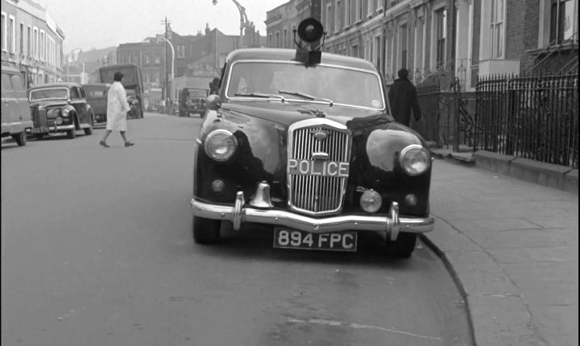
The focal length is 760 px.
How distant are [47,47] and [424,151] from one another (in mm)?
4200

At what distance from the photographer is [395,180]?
19.7 feet

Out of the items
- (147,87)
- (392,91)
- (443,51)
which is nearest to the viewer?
(392,91)

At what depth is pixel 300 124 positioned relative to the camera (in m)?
5.90

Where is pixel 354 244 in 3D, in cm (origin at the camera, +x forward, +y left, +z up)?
(610, -52, -57)

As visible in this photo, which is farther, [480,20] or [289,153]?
[480,20]

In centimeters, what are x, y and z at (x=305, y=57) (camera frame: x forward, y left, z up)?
(755, -16, 114)

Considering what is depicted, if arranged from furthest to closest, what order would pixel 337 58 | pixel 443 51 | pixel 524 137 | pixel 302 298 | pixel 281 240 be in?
pixel 443 51, pixel 524 137, pixel 337 58, pixel 281 240, pixel 302 298

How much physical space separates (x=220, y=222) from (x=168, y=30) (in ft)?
13.2

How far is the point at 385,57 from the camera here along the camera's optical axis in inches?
1321

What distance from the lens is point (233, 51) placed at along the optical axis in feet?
25.7

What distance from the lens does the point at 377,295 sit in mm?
5309

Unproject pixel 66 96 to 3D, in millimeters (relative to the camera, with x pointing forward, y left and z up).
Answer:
(24500, 7170, 2468)

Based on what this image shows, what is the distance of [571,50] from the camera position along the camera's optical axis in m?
14.8

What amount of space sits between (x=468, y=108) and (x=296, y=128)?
14634 millimetres

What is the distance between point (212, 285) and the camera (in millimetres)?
5305

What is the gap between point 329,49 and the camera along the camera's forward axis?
45281 millimetres

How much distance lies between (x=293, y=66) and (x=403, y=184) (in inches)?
81.3

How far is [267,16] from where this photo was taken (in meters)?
62.3

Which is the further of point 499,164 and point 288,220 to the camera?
point 499,164

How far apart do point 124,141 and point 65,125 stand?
4.20 m

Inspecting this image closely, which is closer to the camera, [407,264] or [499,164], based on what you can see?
[407,264]

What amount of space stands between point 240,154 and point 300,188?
54cm
